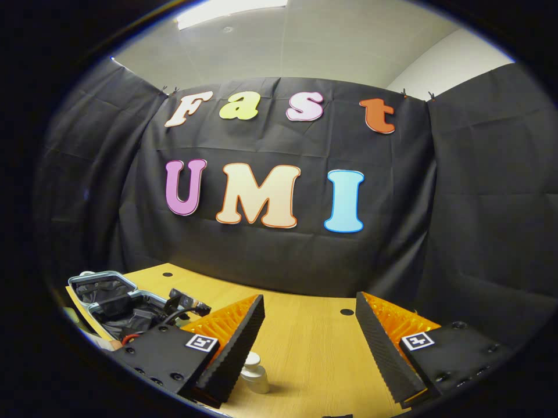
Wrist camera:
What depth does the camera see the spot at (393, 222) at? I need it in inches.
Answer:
It's roughly 28.9 inches from the lens.
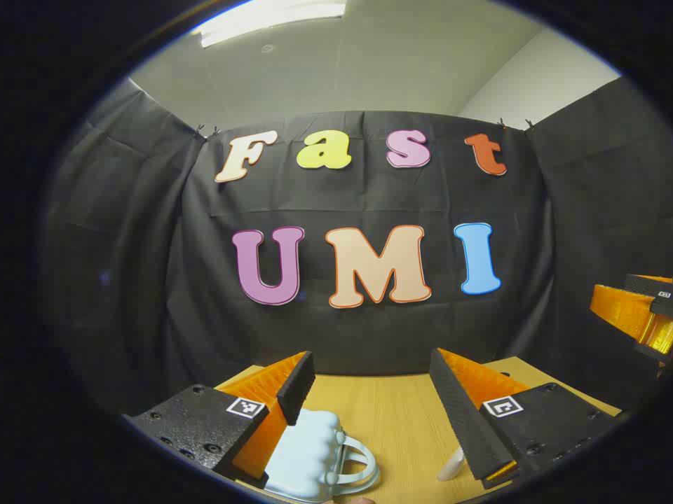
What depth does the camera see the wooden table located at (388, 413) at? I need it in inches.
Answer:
It's roughly 16.7 inches from the lens.
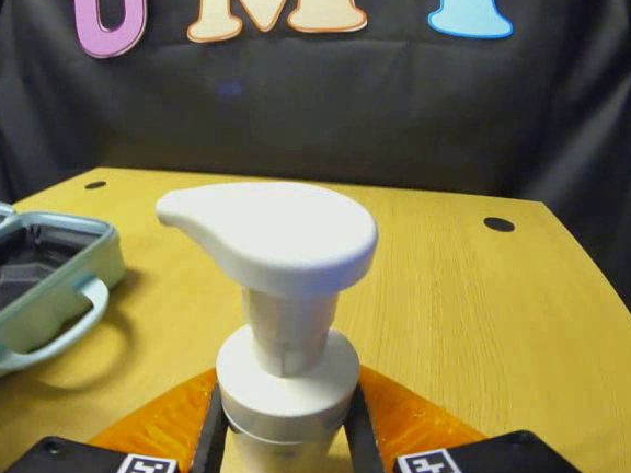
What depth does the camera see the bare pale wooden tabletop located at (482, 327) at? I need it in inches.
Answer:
It's roughly 13.7 inches from the lens.
